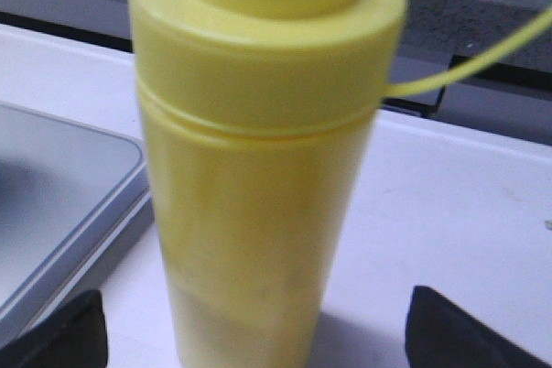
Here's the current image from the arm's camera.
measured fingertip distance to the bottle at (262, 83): 0.06 m
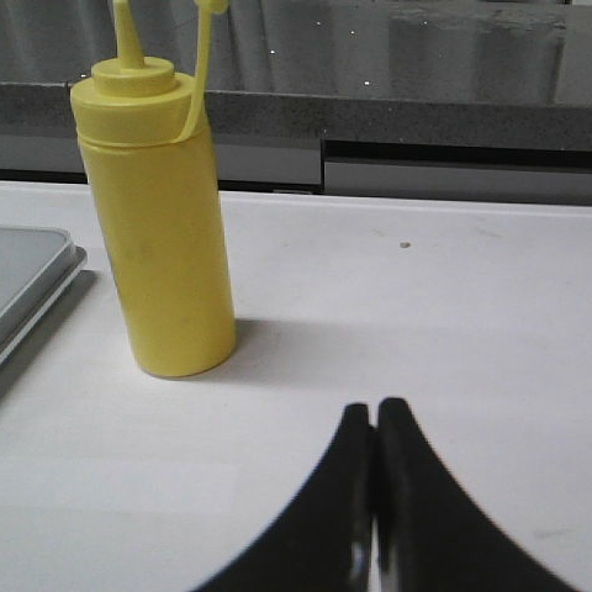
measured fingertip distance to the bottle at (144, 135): 0.22 m
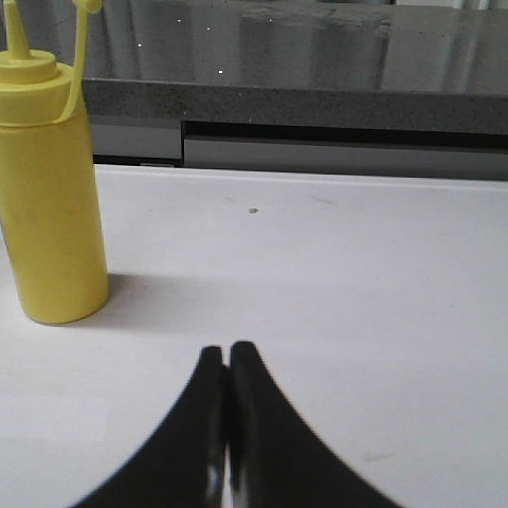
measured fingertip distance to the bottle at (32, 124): 0.22 m
